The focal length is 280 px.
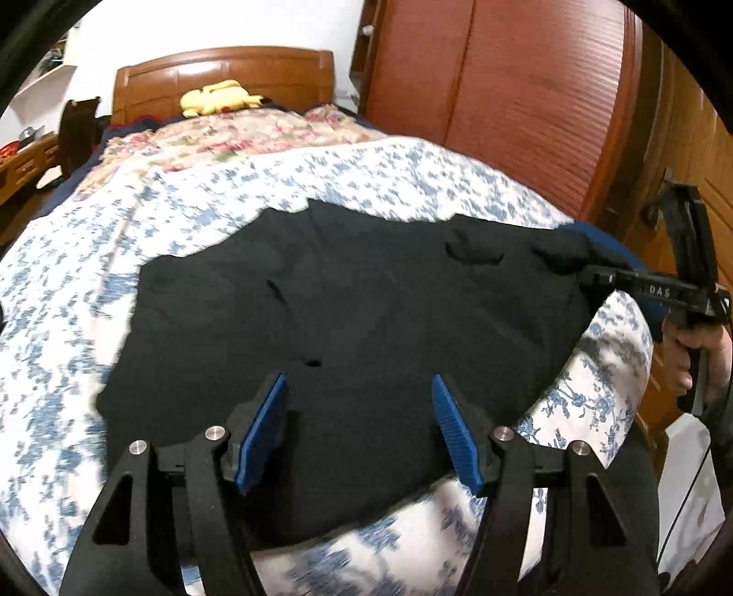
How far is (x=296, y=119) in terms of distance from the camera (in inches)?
42.95

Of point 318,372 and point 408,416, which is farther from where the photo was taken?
point 318,372

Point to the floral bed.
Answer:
(83, 321)

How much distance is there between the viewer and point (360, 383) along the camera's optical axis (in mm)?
174

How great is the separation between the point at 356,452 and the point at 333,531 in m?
0.046

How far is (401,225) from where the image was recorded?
0.344m

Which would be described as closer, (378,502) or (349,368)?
(378,502)

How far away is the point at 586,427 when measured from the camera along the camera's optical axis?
164 mm

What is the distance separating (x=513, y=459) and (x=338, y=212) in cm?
34.3

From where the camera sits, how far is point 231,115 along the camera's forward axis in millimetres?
1041

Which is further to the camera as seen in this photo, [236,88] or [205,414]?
[236,88]

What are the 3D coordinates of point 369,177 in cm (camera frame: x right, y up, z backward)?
(2.3, 27.5, -54.8)

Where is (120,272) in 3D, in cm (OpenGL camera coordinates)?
(-27.7, 4.3, -24.2)

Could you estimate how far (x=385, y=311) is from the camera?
228 millimetres

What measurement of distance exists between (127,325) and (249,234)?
169mm

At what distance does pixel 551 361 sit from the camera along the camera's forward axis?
7.48 inches

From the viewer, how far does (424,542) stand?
0.108m

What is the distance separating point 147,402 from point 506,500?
7.55 inches
